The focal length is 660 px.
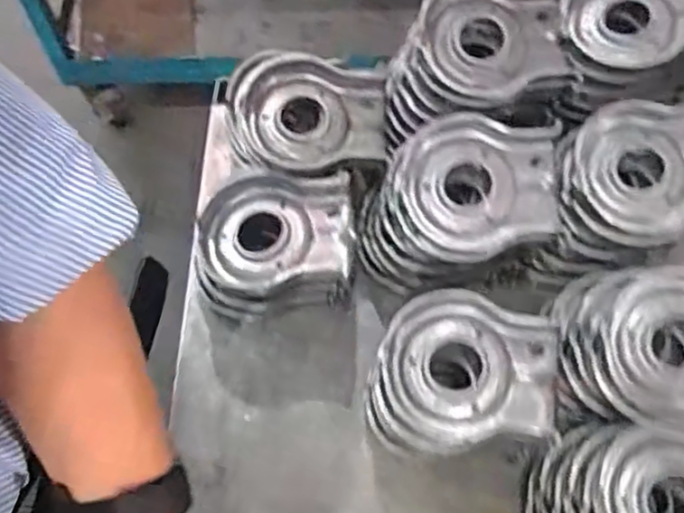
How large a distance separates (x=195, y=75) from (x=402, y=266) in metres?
1.07

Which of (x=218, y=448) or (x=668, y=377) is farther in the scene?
(x=218, y=448)

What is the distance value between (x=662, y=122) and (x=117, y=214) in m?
0.44

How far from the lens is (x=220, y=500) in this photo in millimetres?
529

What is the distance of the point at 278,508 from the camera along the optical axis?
1.741 feet

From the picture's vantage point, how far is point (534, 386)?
0.47 meters

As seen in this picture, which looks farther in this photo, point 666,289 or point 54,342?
point 666,289

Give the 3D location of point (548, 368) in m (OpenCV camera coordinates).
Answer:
(0.149, 0.080, 0.480)

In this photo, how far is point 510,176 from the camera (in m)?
0.52

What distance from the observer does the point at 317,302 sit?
58.9 centimetres

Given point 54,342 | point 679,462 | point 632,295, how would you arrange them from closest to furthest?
point 54,342 → point 679,462 → point 632,295

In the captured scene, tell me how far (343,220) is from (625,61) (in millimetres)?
264

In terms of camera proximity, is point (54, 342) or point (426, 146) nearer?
point (54, 342)

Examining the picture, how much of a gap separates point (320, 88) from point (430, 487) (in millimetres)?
344

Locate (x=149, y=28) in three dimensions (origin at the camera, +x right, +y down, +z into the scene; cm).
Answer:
(-45.5, -53.9, 153.5)

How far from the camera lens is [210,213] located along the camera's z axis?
0.53m

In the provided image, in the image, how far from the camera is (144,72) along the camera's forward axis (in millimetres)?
1459

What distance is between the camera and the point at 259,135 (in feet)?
1.80

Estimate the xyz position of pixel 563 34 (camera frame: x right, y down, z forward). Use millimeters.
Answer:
(186, -187, 562)

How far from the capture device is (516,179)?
52.0 centimetres

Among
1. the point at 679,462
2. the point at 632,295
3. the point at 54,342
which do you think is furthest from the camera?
the point at 632,295

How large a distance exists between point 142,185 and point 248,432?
0.95m

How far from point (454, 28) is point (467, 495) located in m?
0.38
